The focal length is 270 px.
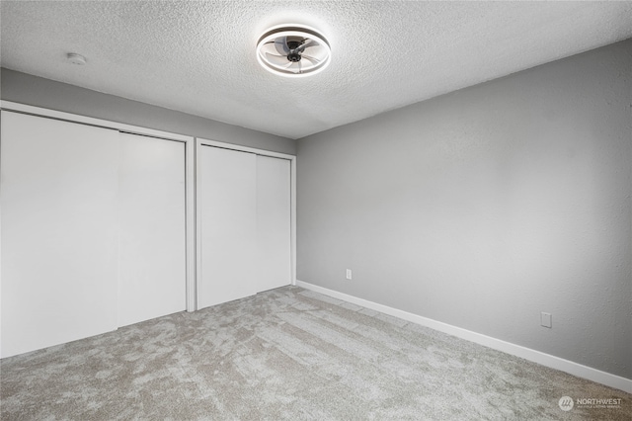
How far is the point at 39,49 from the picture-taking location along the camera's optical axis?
6.61ft

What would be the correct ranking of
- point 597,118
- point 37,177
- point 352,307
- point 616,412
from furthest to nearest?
1. point 352,307
2. point 37,177
3. point 597,118
4. point 616,412

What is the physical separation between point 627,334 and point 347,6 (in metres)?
2.89

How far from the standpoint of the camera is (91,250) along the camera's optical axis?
2.67 m

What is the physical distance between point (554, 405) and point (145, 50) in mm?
3772

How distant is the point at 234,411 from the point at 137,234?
2.24 m

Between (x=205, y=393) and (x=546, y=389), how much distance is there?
7.82 ft

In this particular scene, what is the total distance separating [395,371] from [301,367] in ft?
2.44

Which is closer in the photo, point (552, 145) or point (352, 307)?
point (552, 145)

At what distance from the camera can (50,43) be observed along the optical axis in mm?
1947

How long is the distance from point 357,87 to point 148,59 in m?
1.82

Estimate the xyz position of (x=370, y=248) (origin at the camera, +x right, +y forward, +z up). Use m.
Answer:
(0.71, 3.48, -0.49)

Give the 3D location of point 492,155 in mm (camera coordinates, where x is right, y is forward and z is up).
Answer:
(1633, 2477, 508)

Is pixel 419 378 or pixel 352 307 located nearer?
pixel 419 378

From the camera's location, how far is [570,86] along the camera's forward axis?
2092 mm

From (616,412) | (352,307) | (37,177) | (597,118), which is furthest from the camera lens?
(352,307)

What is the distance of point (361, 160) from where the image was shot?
11.7ft

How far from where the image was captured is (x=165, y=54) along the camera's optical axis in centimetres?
207

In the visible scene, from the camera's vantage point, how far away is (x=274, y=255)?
431cm

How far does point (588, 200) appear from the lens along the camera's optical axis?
79.4 inches

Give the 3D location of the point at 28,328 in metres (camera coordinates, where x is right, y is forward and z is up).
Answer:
(-2.54, 2.36, -1.04)

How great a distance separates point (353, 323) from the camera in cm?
299

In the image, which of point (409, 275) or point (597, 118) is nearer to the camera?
point (597, 118)
